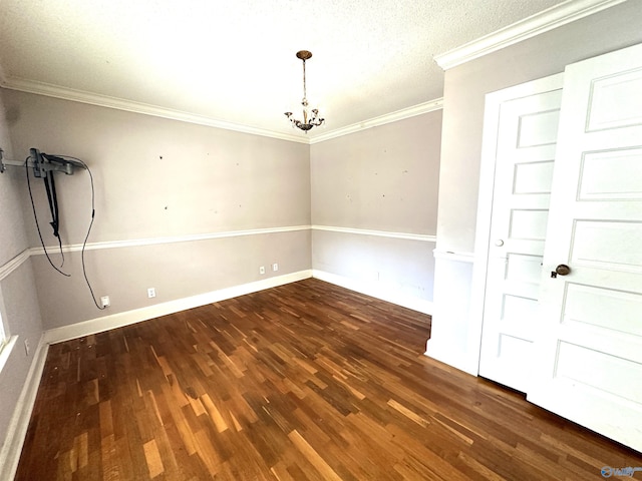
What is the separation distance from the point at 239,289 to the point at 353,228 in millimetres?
2041

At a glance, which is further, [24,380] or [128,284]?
[128,284]

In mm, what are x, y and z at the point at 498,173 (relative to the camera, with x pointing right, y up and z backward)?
(1302, 491, -1881)

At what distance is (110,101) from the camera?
277 centimetres

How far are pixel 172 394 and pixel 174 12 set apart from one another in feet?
8.47

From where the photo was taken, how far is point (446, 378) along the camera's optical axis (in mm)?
2096

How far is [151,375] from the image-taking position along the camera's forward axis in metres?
2.16

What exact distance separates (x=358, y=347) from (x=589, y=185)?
2.10m

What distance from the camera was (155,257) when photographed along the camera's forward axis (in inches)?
127

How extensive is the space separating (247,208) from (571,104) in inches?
144

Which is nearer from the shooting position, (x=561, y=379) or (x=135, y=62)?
(x=561, y=379)

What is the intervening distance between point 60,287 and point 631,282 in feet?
15.0

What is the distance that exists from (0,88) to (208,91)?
5.71 ft

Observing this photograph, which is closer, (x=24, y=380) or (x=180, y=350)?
(x=24, y=380)

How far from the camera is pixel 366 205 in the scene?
3.90 m

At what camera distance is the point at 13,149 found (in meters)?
2.39

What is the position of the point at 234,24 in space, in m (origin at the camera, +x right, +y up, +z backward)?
(-0.56, 1.40, -1.66)

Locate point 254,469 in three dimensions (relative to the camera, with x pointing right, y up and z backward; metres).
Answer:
(-0.36, -1.23, -1.37)

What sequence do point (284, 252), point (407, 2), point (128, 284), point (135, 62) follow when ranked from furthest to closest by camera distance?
point (284, 252)
point (128, 284)
point (135, 62)
point (407, 2)

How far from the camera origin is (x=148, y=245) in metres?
3.16

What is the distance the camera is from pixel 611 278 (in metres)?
1.45

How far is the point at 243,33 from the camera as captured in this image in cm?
175

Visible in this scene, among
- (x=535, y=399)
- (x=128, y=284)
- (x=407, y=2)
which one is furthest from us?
(x=128, y=284)
